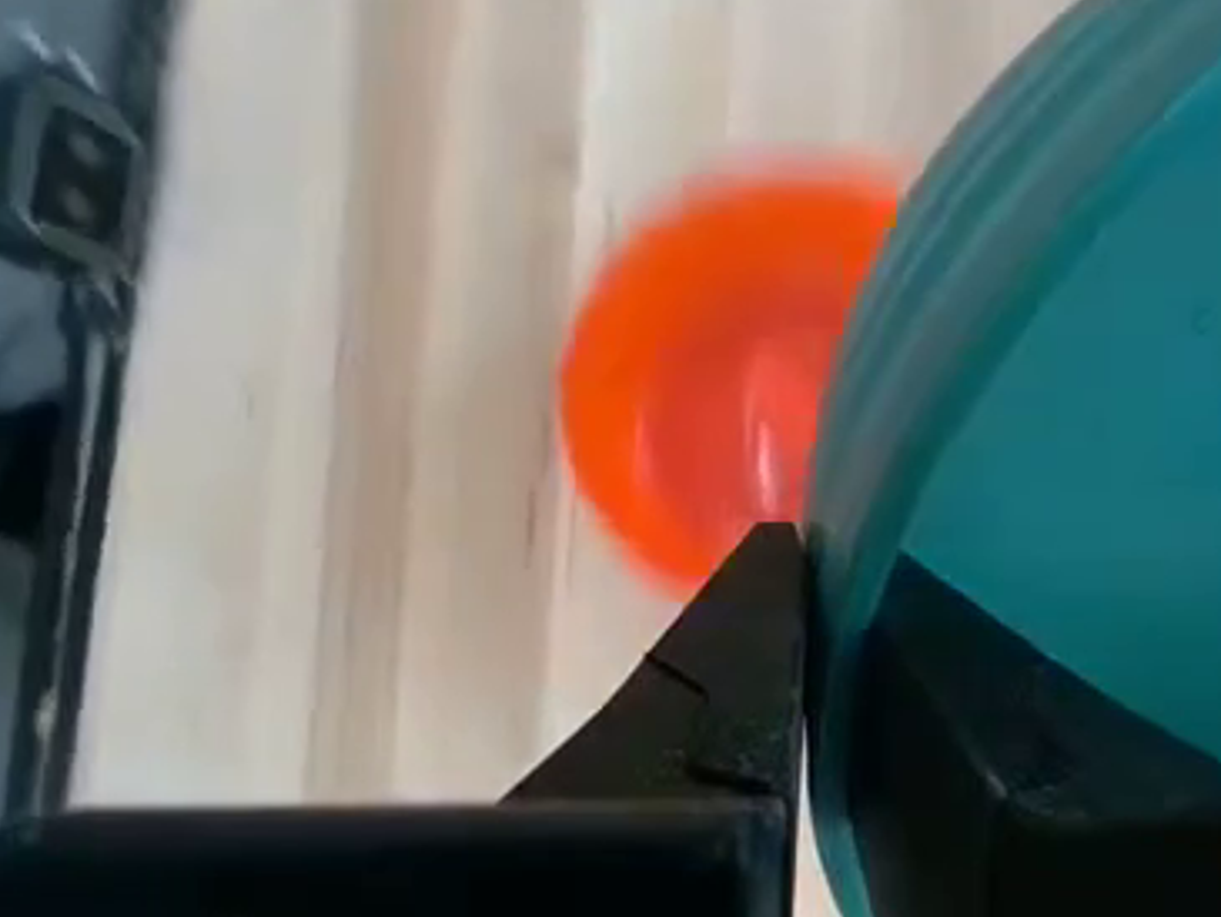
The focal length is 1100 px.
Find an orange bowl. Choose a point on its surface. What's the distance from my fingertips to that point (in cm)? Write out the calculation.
Where the fingertips would meet: at (832, 585), depth ≈ 10.9 cm
Orange bowl: at (717, 306), depth ≈ 32.0 cm
Forward = object depth − fingertip depth = 32.0 − 10.9 = 21.1 cm
Right of the fingertips ≈ -1.3 cm
Down from the fingertips ≈ -4.5 cm
Straight-line distance = √(forward² + right² + down²) = √(21.1² + (-1.3)² + (-4.5)²) = 21.6 cm
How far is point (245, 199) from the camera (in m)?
0.35
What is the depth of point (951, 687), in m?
0.07
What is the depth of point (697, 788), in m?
0.06
